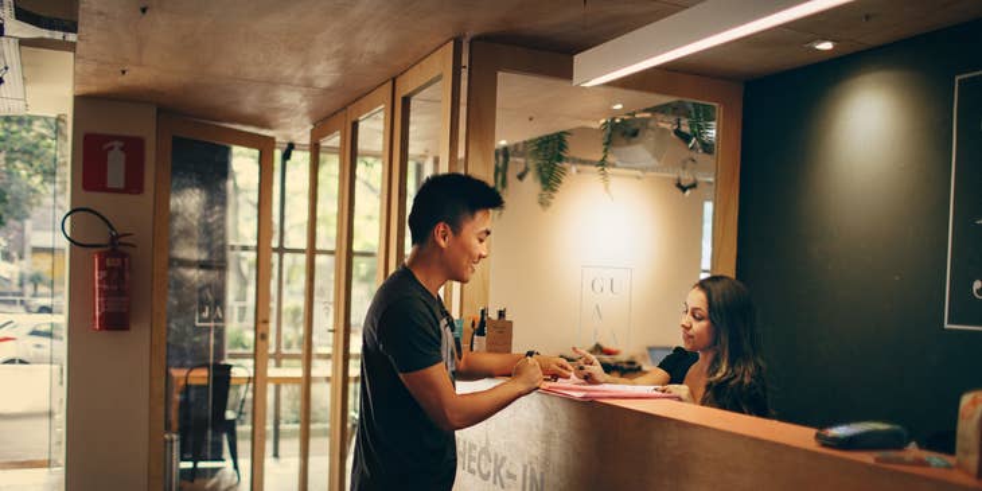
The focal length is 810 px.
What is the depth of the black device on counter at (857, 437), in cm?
166.0
